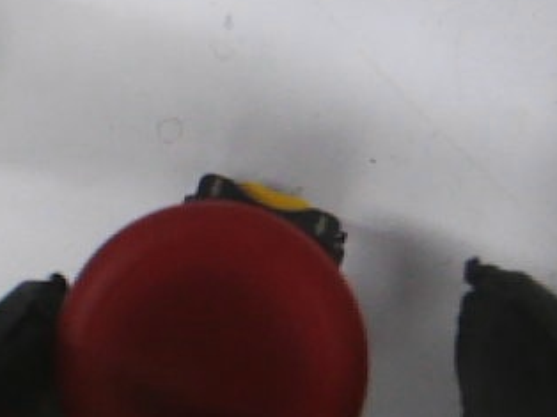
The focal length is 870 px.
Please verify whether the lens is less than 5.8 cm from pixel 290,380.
no
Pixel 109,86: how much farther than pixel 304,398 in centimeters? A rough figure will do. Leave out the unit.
8
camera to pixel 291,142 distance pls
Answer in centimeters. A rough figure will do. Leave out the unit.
18
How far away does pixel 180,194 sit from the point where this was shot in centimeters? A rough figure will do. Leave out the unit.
18
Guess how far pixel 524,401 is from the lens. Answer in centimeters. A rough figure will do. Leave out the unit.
11
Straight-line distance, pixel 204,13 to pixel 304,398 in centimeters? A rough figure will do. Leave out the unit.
10
